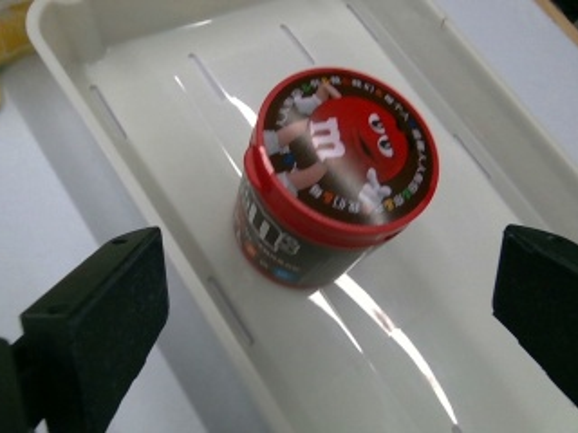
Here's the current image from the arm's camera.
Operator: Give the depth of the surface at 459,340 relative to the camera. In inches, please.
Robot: ~8 inches
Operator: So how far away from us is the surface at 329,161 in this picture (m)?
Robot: ~0.12 metres
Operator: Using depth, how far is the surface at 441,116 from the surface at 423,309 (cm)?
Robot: ~13 centimetres
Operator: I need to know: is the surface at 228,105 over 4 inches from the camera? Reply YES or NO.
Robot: YES
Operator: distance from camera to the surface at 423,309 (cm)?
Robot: ~20 centimetres
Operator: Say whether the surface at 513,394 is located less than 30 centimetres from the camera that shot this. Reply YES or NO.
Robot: YES
